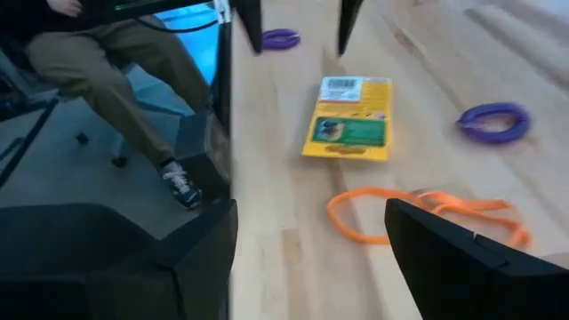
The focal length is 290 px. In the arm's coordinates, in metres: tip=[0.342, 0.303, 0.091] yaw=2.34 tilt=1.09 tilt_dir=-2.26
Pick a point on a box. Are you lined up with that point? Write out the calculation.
Box: at (347, 117)
Spot straight below the gripper: (341, 288)
Error right in the picture ≈ 0.022 m
Error up in the picture ≈ 0.147 m
Picture right, in the arm's axes = (cos(yaw), sin(yaw)) = (cos(2.34), sin(2.34)) = (-0.696, 0.718)
Picture up, in the arm's axes = (-sin(yaw), cos(yaw)) = (-0.718, -0.696)
Move = error right × picture right + error up × picture up = 0.022 × (-0.696, 0.718) + 0.147 × (-0.718, -0.696) = (-0.121, -0.087) m
Target = tip + move = (0.342, 0.303) + (-0.121, -0.087) = (0.221, 0.216) m
Distance to move = √((-0.121)² + (-0.087)²) = 0.149 m
Lined up (within 0.02 m)? 0.149 ≥ 0.02, so no
